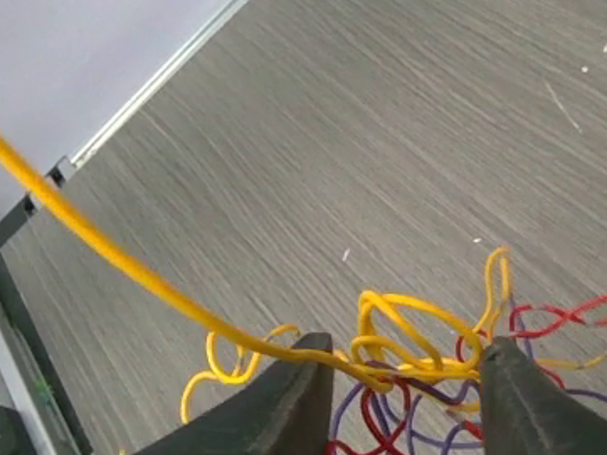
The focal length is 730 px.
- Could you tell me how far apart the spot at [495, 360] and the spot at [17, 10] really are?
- 50.7cm
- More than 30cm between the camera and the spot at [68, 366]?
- yep
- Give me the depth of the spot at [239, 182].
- 43.6cm
